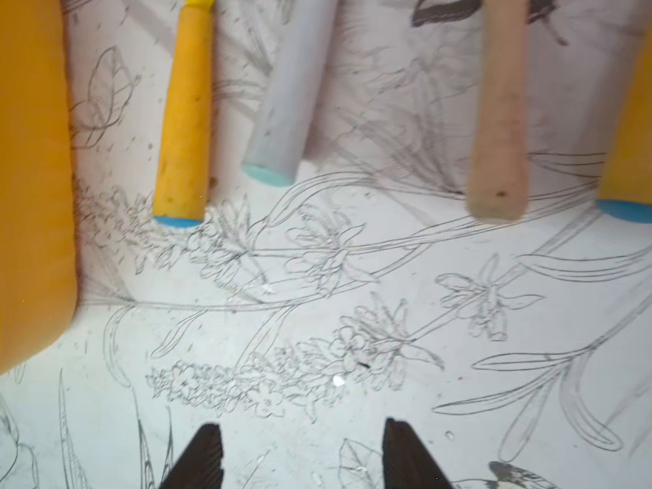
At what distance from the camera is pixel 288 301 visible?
21.6cm

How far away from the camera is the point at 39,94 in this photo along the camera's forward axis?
0.197 m

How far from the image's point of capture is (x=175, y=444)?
243 millimetres

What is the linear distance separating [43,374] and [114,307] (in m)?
0.074

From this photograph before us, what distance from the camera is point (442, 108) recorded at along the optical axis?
0.188 m

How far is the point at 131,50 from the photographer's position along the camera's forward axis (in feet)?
0.700

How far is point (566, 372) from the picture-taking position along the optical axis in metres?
0.195

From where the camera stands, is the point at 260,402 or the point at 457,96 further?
the point at 260,402

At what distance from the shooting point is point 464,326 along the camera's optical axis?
0.659 ft

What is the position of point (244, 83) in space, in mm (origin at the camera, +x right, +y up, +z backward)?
(-43, 80, -204)

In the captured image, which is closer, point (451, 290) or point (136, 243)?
point (451, 290)

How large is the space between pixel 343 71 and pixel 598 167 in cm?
12.2

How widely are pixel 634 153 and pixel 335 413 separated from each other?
17.4 centimetres

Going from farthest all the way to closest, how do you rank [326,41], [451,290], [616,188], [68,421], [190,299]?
1. [68,421]
2. [190,299]
3. [451,290]
4. [326,41]
5. [616,188]

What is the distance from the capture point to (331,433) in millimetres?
222

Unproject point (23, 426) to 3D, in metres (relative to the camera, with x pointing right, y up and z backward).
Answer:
(-0.208, -0.116, -0.266)

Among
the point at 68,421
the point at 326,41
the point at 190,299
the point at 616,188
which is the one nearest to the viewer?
the point at 616,188

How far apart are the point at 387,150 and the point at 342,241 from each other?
4.9 centimetres

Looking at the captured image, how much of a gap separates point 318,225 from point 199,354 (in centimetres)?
10.1

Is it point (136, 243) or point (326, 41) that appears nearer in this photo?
point (326, 41)

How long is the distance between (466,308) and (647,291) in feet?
0.247

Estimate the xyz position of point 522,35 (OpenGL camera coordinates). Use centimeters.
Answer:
(7.8, 7.8, -15.9)

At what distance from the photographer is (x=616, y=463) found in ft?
0.645
